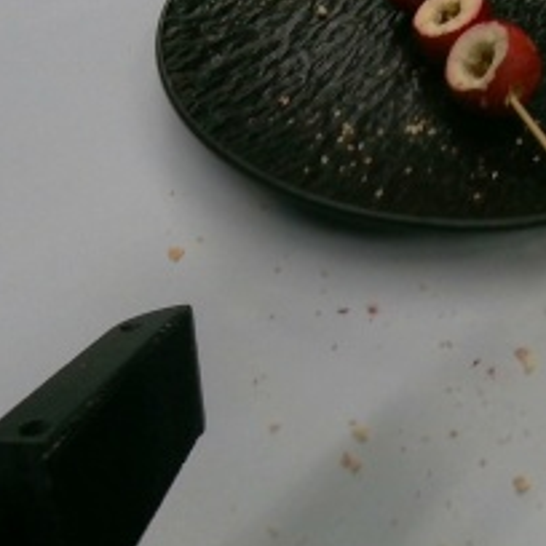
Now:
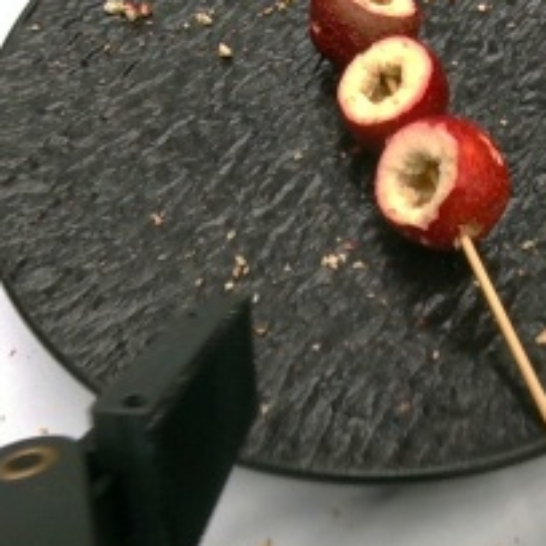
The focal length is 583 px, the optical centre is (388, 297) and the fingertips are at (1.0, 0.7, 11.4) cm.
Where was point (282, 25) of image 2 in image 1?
out of view
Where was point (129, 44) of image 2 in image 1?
[254, 2]
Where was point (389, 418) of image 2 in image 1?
[465, 202]
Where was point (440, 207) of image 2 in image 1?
[496, 71]
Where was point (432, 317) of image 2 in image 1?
[490, 158]
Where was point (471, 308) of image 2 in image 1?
[517, 154]
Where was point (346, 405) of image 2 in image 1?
[434, 195]
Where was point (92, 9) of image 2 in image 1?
out of view
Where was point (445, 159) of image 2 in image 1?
[499, 39]
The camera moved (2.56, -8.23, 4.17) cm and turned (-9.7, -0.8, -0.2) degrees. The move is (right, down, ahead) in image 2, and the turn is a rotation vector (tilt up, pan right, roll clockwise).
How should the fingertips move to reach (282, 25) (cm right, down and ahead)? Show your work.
In image 1: out of view, so can't triangulate
Depth ~ 17.9 cm
Right of the camera = (x - centre x) * depth / focal length = (282 - 388) * 17.9 / 583 = -3.3 cm
Down from the camera = (y - centre y) * depth / focal length = (25 - 297) * 17.9 / 583 = -8.4 cm
Offset = (right, down, depth) - fingertips = (-3.3, -8.4, 17.9) - (1.0, 0.7, 11.4) = (-4.3, -9.1, 6.5) cm
Would the fingertips close on that exact spot? no
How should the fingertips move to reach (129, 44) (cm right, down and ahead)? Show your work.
In image 1: (254, 2)
Lens distortion: small
Corrected for the turn = (254, 2) rotated by (9.7, 0.8, 0.2) degrees = (250, -134)
Shift in y = -134 - 44 = -178 px
Pixels from centre = -134 - 297 = -431 px
Depth = (focal length * move down - pixels from centre * move ahead) / shift = (583 * (-8.23) - (-431) * 4.17) / (-178) = (-4798.09 - (-1797.27)) / (-178) = -3000.82 / (-178) = 16.9 cm
Right of the camera = (x - centre x) * depth / focal length = (129 - 388) * 16.9 / 583 = -7.5 cm
Down from the camera = (y - centre y) * depth / focal length = (44 - 297) * 16.9 / 583 = -7.3 cm
Offset = (right, down, depth) - fingertips = (-7.5, -7.3, 16.9) - (1.0, 0.7, 11.4) = (-8.5, -8.0, 5.5) cm
Would the fingertips close on that exact spot? no
